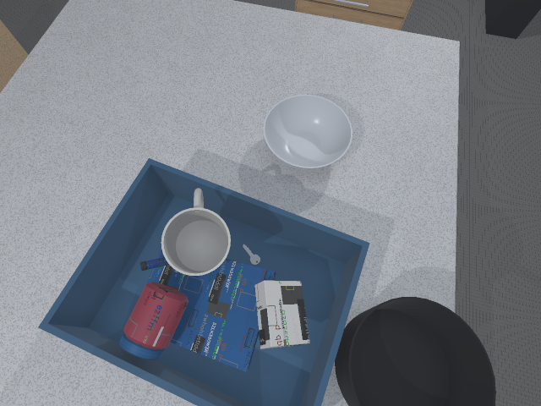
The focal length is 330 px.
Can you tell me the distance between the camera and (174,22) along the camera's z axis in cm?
88.6

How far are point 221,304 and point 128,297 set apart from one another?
7.80 inches

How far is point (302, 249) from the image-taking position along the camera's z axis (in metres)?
0.64

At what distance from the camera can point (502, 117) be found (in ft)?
5.79

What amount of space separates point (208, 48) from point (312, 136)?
1.218ft

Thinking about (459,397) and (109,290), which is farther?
(109,290)

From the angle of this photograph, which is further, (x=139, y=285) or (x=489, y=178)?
(x=489, y=178)

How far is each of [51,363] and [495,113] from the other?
213.3 cm

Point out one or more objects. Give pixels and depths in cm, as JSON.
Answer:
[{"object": "mug", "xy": [195, 239], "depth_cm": 53.7}, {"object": "book", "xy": [217, 310], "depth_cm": 51.3}, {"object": "bowl", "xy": [308, 132], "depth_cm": 74.4}, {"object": "jar", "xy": [153, 320], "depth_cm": 46.4}]

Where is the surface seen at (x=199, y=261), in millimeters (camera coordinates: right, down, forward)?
(-115, 95, 532)

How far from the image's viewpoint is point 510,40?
2.00 meters

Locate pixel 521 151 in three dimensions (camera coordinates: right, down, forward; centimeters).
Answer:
(128.0, -26.0, 168.0)

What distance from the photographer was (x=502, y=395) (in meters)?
1.24

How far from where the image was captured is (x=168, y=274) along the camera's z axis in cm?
55.9

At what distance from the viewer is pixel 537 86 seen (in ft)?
6.09

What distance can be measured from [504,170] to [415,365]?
58.18 inches

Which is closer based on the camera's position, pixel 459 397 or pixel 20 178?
pixel 459 397

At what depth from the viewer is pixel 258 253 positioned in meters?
0.63
